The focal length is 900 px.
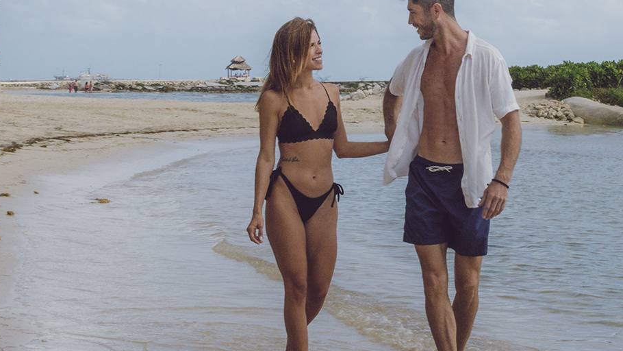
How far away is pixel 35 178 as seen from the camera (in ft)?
43.8

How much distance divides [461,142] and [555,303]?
308cm

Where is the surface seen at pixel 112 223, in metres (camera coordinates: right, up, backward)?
(-2.10, -0.51, -9.95)

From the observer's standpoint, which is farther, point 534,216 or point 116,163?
point 116,163

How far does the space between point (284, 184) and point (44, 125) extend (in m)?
19.7

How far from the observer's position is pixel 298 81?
4.34 m

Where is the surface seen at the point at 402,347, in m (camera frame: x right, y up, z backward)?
(0.55, -1.04, -5.40)

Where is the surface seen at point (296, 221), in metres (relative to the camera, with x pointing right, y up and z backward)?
(-0.07, -0.22, -4.35)

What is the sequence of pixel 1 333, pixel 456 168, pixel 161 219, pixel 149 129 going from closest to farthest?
pixel 456 168, pixel 1 333, pixel 161 219, pixel 149 129

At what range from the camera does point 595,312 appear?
6352 mm

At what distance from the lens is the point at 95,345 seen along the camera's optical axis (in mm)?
5041

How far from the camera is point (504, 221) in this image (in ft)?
37.1

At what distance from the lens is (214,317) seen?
5.94m

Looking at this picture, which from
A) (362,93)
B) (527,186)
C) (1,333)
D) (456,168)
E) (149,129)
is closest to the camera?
(456,168)

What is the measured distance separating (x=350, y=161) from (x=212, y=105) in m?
19.4

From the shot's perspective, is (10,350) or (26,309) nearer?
(10,350)

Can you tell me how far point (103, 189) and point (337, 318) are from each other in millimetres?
7758

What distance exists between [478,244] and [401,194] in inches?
412

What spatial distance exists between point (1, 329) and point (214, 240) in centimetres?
421

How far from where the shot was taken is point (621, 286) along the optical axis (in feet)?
23.6

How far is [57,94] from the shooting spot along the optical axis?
67980 millimetres

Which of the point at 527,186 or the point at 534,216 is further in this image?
the point at 527,186

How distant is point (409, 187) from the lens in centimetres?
417
